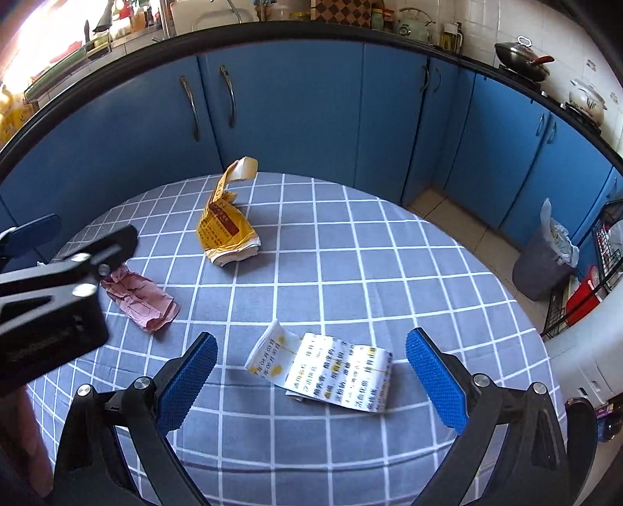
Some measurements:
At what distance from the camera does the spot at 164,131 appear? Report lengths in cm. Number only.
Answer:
26.9
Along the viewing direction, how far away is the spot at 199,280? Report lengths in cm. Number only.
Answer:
14.9
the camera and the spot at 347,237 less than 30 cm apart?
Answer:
yes
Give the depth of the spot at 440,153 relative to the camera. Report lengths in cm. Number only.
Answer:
101.7
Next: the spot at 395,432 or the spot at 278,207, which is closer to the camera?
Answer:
spot at 395,432
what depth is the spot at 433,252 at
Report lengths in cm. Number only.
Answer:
15.8
